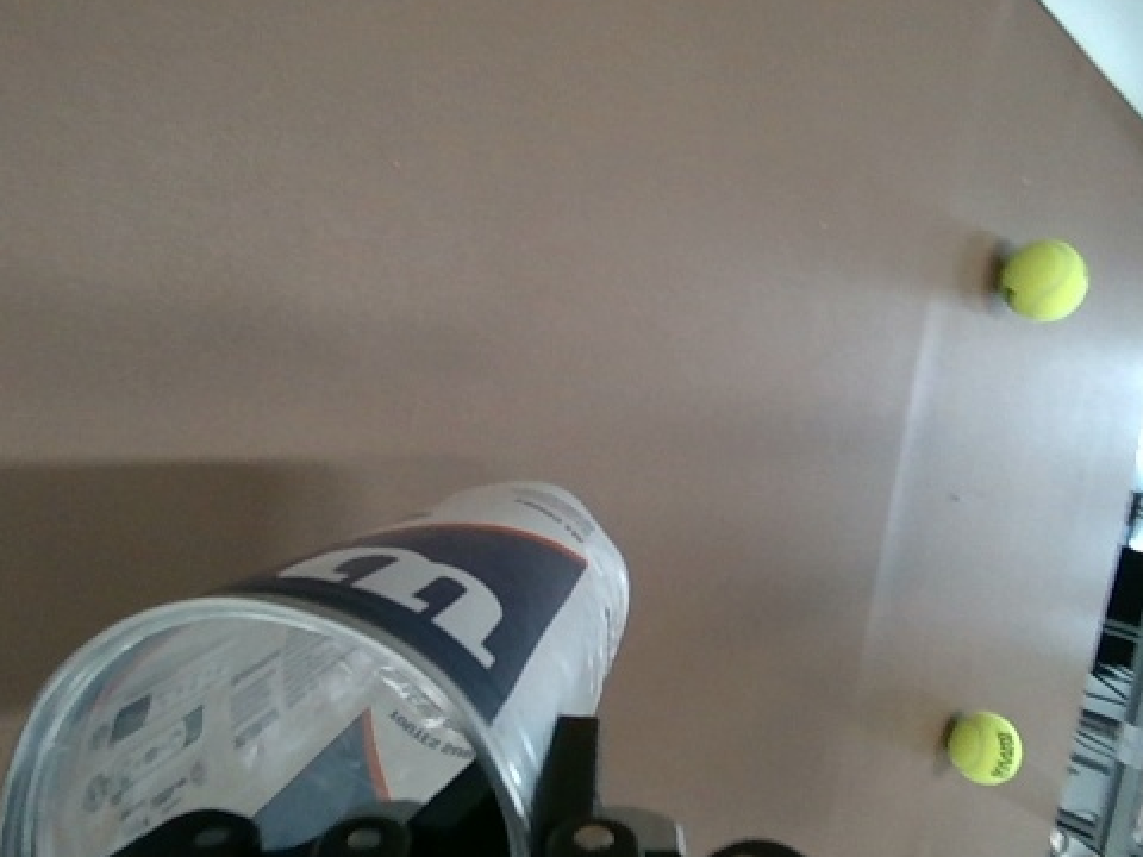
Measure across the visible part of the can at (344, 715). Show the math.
Physical size: about 6.9 cm
Edges: (74, 653), (540, 761)
Size in the image = sqrt((540 - 74)^2 + (761 - 653)^2) = 478 px
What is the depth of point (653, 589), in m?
0.52
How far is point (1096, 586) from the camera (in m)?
1.27
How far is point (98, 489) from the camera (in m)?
0.29
